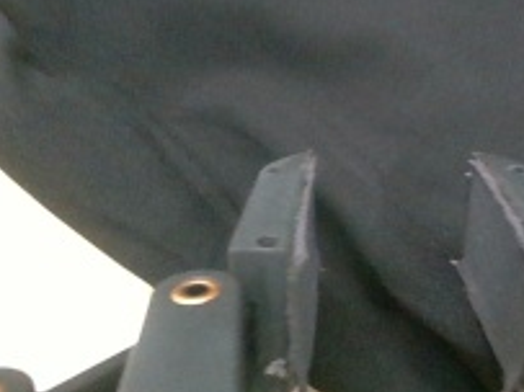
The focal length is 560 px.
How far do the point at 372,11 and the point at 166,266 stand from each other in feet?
0.35

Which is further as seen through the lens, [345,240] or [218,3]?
[218,3]

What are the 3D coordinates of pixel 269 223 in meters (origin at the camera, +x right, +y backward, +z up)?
(0.001, -0.081, -0.004)

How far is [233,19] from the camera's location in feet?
0.57

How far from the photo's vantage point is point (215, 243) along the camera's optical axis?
0.12 meters

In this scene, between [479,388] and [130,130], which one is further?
[130,130]

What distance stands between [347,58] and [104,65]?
7.1 cm

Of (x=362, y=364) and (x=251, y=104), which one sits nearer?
(x=362, y=364)

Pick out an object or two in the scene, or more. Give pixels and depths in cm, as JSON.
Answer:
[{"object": "dark cloth", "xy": [437, 11], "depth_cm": 17.5}]

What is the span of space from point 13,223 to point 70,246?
1.6 centimetres

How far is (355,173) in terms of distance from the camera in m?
0.14

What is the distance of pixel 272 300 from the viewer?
76mm

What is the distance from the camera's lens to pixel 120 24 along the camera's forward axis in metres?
0.18

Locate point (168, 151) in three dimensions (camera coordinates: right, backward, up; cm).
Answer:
(-2.3, -14.5, 1.1)

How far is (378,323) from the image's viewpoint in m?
0.11

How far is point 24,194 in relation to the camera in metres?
0.14

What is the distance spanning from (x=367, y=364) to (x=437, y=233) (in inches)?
1.57

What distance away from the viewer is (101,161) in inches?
5.50
